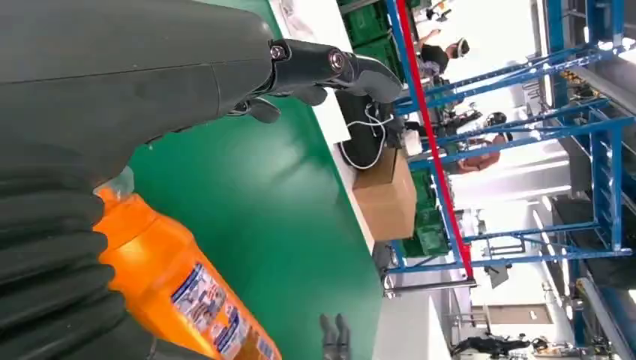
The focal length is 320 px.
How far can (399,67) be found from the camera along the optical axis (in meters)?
2.31
